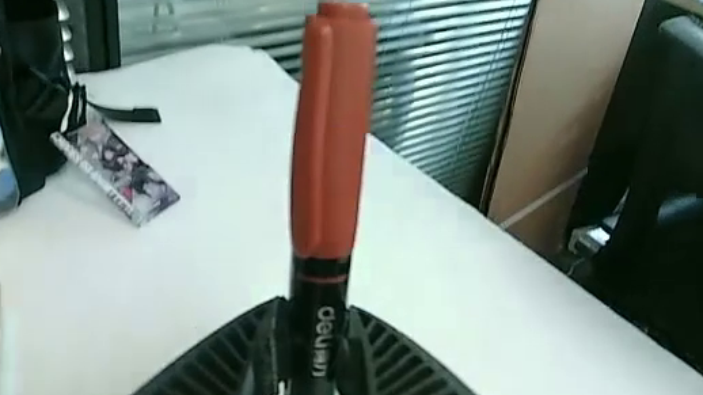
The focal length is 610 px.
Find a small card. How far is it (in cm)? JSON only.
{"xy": [116, 174], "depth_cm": 47.2}
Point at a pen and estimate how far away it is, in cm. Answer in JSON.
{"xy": [326, 220], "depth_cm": 12.1}
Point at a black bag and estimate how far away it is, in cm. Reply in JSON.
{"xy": [29, 29], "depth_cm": 41.8}
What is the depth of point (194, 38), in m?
0.707
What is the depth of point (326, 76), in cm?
11.3
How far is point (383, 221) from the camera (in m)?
0.527
